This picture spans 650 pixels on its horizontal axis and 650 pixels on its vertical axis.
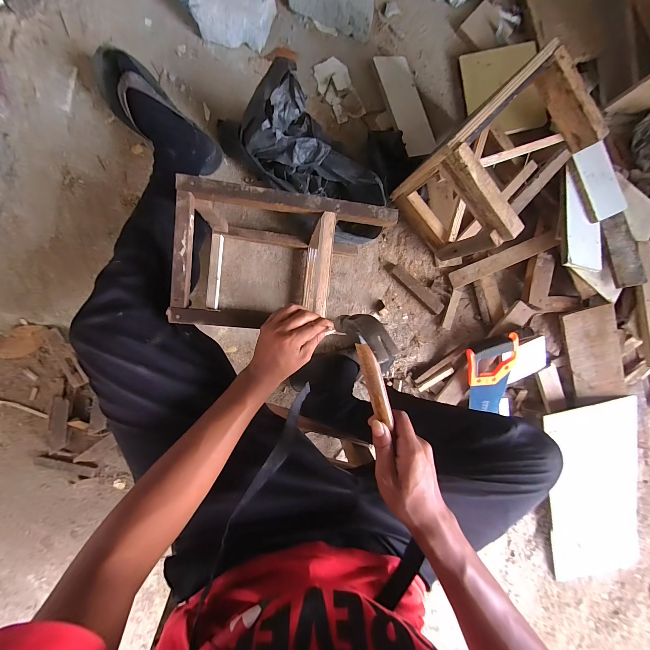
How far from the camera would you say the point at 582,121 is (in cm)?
56.1

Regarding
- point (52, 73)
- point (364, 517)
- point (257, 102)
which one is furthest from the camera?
point (52, 73)

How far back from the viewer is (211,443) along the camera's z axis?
339 millimetres

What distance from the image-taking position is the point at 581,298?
761mm

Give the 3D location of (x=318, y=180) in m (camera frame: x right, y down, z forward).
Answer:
(-0.016, -0.331, 0.635)

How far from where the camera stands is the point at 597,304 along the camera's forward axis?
0.773 m

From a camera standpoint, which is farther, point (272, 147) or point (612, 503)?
point (612, 503)

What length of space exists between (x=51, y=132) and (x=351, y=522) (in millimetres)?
947

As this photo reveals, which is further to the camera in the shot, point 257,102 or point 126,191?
point 126,191

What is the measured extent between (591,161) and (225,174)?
937 mm

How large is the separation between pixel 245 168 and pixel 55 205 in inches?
16.08

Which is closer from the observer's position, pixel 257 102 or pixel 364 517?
pixel 364 517

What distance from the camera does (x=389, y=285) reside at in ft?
2.383

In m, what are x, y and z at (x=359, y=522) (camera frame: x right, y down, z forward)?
(0.048, 0.279, 0.394)

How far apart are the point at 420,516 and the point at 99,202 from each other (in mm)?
822

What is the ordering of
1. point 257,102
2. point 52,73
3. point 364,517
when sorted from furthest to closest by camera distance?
point 52,73, point 257,102, point 364,517

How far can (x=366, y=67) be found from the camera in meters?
0.709

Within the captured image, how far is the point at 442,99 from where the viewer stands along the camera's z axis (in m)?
0.753

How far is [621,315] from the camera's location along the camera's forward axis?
2.547ft

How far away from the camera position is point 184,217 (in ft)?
1.311

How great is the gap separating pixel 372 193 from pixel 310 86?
334mm

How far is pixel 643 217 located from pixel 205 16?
1237 mm

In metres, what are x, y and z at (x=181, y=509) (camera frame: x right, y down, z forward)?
(-0.157, 0.201, 0.303)
